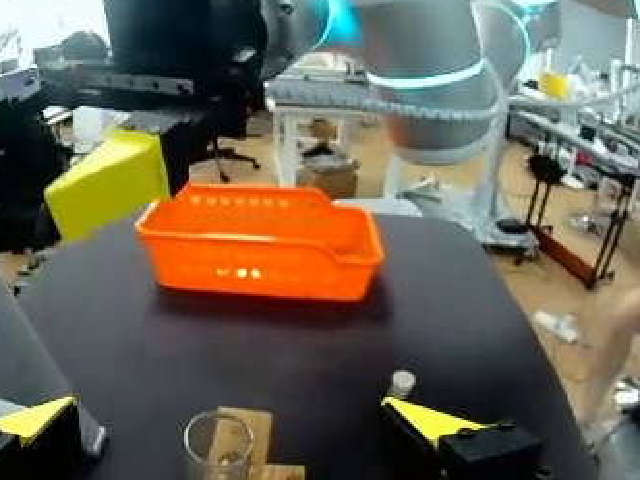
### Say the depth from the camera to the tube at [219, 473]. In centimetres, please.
11.3

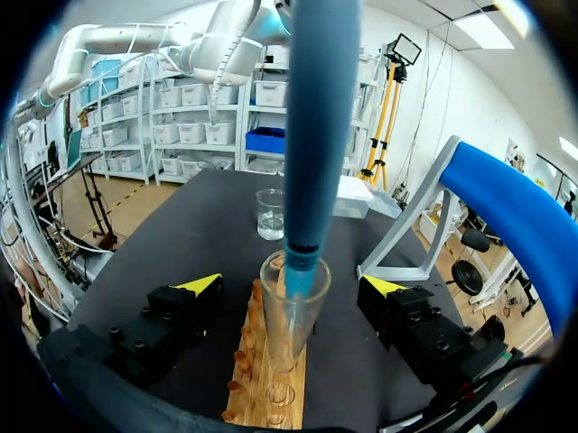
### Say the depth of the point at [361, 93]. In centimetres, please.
167.2

